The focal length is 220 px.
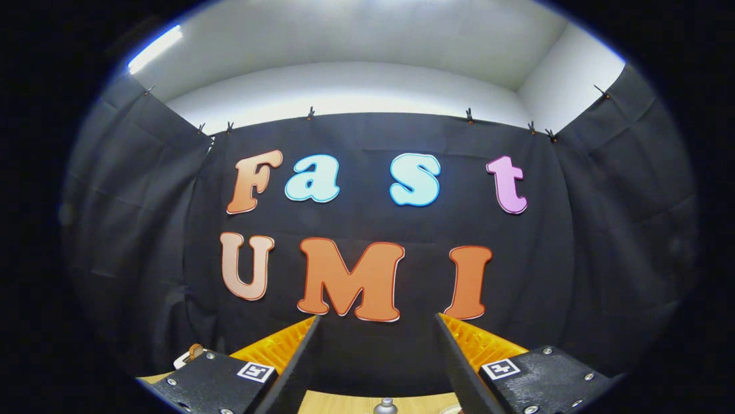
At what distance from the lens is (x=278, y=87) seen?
4.613ft

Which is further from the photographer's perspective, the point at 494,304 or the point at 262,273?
the point at 262,273

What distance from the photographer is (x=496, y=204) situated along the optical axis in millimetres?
728

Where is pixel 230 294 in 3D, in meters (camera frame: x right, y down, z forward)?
(-0.599, 0.408, 0.742)

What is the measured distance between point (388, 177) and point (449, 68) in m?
1.844

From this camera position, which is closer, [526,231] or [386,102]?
[526,231]

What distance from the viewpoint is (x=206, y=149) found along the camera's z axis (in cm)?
95.3

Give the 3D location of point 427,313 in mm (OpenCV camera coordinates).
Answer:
(194, 396, 623)

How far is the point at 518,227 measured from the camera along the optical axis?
27.08 inches

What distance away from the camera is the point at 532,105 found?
149.5 centimetres

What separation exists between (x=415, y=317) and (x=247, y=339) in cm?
71.5

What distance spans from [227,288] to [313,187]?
0.631m

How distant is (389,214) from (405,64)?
1839 mm

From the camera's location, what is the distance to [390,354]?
582mm

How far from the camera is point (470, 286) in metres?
0.639

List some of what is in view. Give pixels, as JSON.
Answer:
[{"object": "silver cap", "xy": [386, 402]}]

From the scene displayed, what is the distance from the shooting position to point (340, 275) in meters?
0.695
